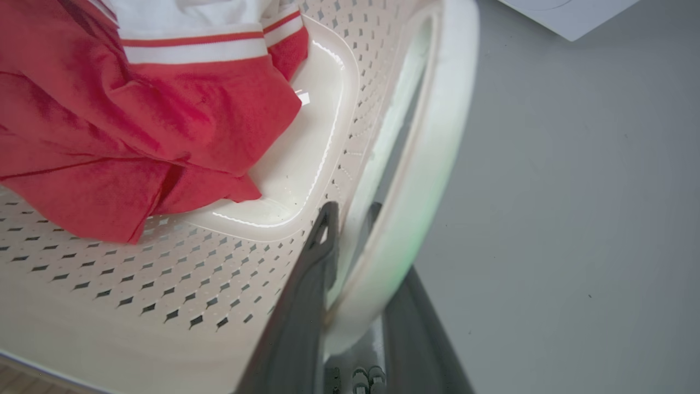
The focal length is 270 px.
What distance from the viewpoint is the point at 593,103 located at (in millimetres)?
424

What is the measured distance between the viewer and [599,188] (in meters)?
0.422

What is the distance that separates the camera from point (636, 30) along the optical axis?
0.423 meters

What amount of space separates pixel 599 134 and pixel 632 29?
19.1cm

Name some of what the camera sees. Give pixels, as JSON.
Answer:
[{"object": "white handle", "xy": [432, 164]}]

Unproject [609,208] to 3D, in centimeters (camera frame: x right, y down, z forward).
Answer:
(42.0, 2.6, 42.1)

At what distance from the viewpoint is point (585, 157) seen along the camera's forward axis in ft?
1.377

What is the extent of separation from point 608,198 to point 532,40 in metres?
0.281

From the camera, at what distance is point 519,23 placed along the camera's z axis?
417mm

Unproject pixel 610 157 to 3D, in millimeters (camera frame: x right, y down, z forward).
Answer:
(425, -57, 425)

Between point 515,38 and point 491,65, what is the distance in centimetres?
6.4

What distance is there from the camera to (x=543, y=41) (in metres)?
0.420

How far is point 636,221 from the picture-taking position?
1.385ft

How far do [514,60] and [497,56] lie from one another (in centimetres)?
2.8

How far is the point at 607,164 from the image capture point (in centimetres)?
42.4
